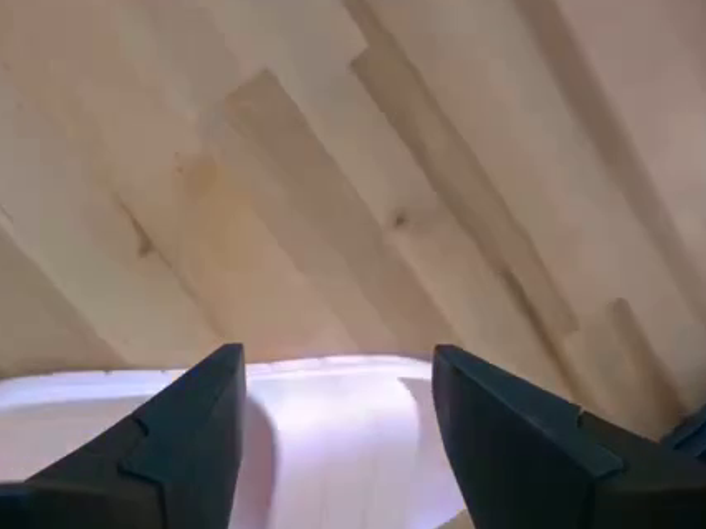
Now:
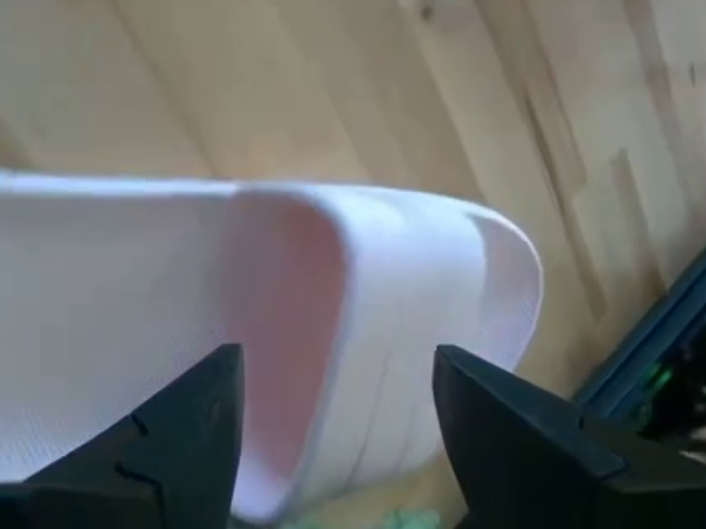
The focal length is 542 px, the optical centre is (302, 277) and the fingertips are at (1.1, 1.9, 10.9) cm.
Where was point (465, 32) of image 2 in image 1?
[437, 230]
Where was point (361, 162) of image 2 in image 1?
[348, 333]
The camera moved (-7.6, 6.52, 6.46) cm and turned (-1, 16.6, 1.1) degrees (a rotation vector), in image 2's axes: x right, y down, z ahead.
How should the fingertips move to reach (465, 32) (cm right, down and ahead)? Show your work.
In image 1: (437, 230)
Lens distortion: small
Corrected for the turn = (437, 230) rotated by (1, -16.6, -1.1) degrees = (276, 221)
Shift in x = 276 - 465 = -189 px
Pixels from centre = 276 - 302 = -26 px
Depth = (focal length * move right - pixels from centre * move ahead) / shift = (542 * (-7.6) - (-26) * 6.46) / (-189) = (-4119.2 - (-167.96)) / (-189) = -3951.24 / (-189) = 20.9 cm
Right of the camera = (x - centre x) * depth / focal length = (465 - 302) * 20.9 / 542 = 6.3 cm
Down from the camera = (y - centre y) * depth / focal length = (32 - 277) * 20.9 / 542 = -9.4 cm
From the fingertips = (right, down, depth) - fingertips = (6.3, -9.4, 20.9) - (1.1, 1.9, 10.9) = (5.2, -11.3, 10.0) cm
Would the fingertips close on that exact spot? no
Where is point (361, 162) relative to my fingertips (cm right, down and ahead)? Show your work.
In image 1: (348, 333)
Lens distortion: small
Corrected for the turn = (348, 333) rotated by (1, -16.6, -1.1) degrees = (190, 325)
Shift in x = 190 - 361 = -171 px
Pixels from centre = 190 - 302 = -112 px
Depth = (focal length * move right - pixels from centre * move ahead) / shift = (542 * (-7.6) - (-112) * 6.46) / (-171) = (-4119.2 - (-723.52)) / (-171) = -3395.68 / (-171) = 19.9 cm
Right of the camera = (x - centre x) * depth / focal length = (361 - 302) * 19.9 / 542 = 2.2 cm
Down from the camera = (y - centre y) * depth / focal length = (162 - 277) * 19.9 / 542 = -4.2 cm
From the fingertips = (right, down, depth) - fingertips = (2.2, -4.2, 19.9) - (1.1, 1.9, 10.9) = (1.1, -6.1, 9.0) cm
Would the fingertips close on that exact spot? no
